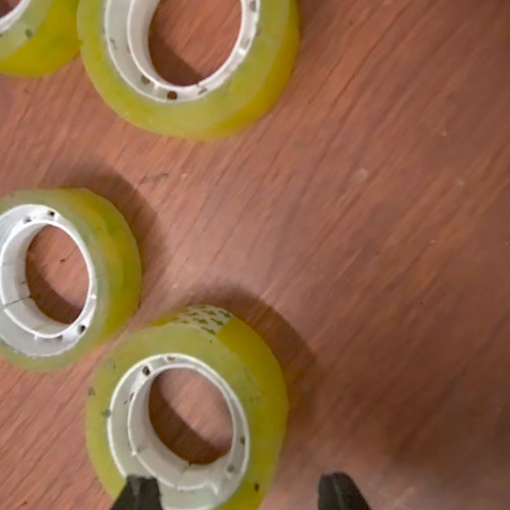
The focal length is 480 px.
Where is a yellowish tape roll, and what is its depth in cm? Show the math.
Position in the image: (205, 341)
Edges: (109, 357), (273, 480)
Apparent span = √((273 − 109)² + (480 − 357)²) = 205 px
True span ≈ 4.6 cm
Depth = focal length × true span / apparent span = 480 × 4.6 / 205 = 10.8 cm
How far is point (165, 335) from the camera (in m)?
0.108
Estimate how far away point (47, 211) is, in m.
0.118
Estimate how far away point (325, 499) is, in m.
0.100
